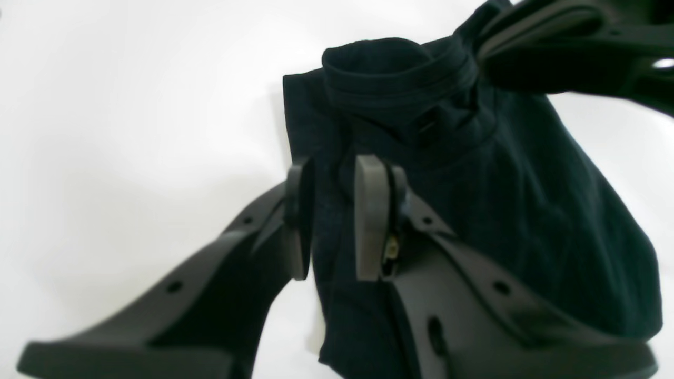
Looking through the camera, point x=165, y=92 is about 23.6 centimeters away.
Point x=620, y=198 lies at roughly 20.6 centimeters from the camera.
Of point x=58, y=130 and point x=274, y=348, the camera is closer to point x=274, y=348.
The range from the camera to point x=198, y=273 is 6.3 centimeters.
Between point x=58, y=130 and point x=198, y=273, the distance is 27.2 centimeters.
